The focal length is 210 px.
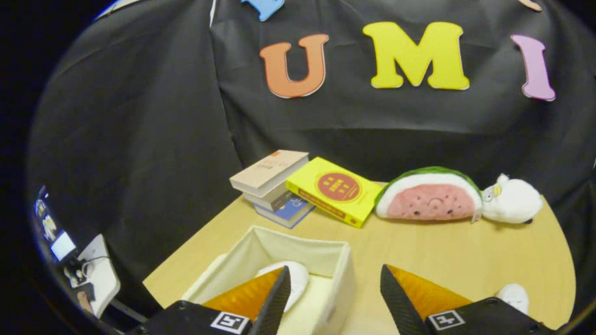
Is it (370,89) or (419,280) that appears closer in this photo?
(419,280)

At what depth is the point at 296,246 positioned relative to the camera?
0.34 meters

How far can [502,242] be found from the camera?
289mm

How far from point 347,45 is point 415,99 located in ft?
1.16

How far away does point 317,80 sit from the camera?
0.78 m

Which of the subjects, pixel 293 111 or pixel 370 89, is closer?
pixel 370 89

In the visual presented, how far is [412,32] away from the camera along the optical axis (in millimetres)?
497

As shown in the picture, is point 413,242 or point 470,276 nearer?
point 470,276

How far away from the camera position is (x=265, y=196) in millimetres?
614

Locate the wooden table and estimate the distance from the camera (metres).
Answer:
(469, 251), 0.322 metres

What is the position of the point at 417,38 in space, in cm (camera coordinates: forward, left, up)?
(50.2, -37.9, 53.4)

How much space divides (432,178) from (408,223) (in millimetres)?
159

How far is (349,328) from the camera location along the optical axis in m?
0.26

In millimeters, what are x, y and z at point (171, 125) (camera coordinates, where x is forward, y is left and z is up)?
(853, 626, 233)

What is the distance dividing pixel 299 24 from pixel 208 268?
1.06 m

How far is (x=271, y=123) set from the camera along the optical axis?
96.5 centimetres

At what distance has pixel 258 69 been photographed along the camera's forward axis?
88.6 cm

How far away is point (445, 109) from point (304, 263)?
701 millimetres
